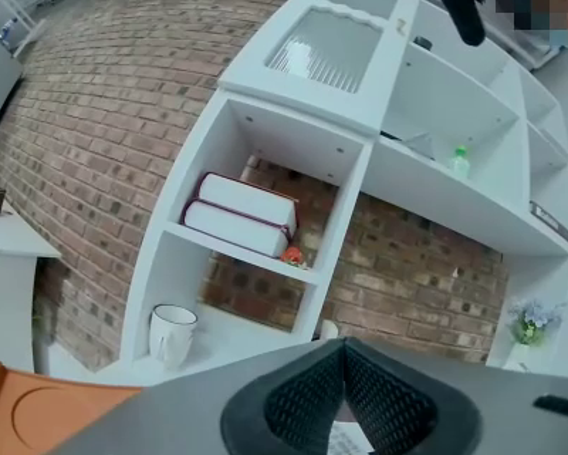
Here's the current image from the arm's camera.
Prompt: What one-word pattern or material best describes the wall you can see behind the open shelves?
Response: Brick

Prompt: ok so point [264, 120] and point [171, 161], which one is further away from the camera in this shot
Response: point [171, 161]

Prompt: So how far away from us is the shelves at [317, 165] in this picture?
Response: 48.3cm

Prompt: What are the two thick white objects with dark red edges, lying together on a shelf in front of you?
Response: Two thick books

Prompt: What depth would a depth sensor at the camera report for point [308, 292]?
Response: 38.6cm

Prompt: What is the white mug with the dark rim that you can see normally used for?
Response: It is normally used for drinking beverages such as coffee or tea.

